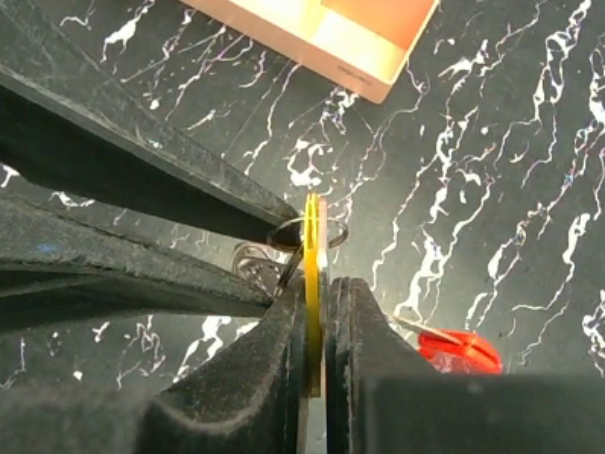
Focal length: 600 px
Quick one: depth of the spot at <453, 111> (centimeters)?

52.9 cm.

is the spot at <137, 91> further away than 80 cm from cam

No.

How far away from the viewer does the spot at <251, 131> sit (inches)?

19.9 in.

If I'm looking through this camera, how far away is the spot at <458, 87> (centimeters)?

53.5 cm.

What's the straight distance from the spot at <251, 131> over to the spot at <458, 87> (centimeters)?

19.3 cm.

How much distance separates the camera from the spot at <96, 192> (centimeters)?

14.6 cm.

